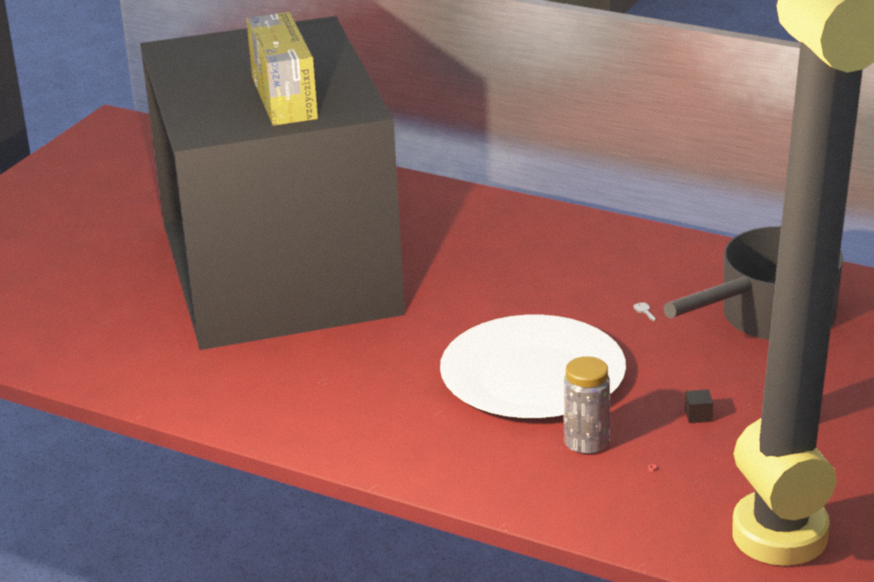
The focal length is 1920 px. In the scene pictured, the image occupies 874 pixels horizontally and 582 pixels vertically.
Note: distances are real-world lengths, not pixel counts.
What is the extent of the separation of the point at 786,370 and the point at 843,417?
16.05 inches

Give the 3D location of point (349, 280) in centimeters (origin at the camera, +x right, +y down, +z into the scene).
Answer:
(-12.8, -1.5, 279.2)

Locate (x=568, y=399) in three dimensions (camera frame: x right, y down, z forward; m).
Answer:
(0.171, 0.142, 2.497)

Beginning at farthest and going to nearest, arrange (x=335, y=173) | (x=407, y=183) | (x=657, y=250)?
1. (x=407, y=183)
2. (x=657, y=250)
3. (x=335, y=173)

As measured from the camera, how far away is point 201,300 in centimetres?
274.5

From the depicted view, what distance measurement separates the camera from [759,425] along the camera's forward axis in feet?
7.616

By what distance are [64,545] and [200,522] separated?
243 millimetres

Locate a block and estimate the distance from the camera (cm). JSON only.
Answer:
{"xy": [698, 406], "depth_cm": 256.9}

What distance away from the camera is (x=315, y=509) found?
11.342 ft

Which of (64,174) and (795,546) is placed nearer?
(795,546)

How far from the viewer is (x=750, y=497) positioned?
2.384 metres

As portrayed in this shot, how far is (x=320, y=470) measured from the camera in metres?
2.526

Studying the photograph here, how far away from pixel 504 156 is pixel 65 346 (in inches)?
33.85

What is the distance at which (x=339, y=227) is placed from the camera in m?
2.743

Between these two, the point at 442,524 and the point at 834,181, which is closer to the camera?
the point at 834,181

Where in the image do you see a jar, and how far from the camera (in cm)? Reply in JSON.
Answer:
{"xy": [586, 405], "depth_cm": 248.6}

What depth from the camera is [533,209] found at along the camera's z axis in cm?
310.7

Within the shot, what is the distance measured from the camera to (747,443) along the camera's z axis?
231.7cm

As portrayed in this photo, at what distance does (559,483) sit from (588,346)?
1.011 ft
